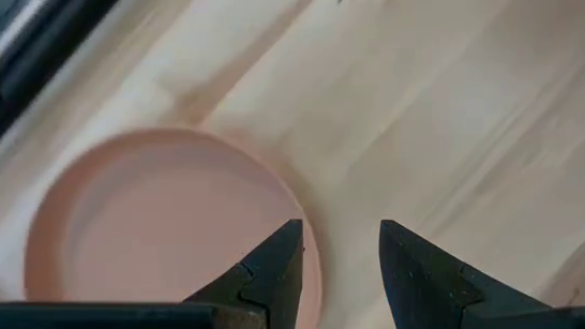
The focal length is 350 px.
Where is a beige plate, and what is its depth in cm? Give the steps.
Pixel: (165, 204)
Edge pixels: (37, 214), (304, 216)
Size in pixels = √((304 − 37)² + (216 − 214)²) = 267 px
Actual size ≈ 17.1 cm
Distance = focal length × actual size ÷ size in pixels = 350 × 17.1 ÷ 267 = 22.4 cm
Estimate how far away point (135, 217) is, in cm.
22.8
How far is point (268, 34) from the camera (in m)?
0.218
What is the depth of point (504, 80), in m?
0.210
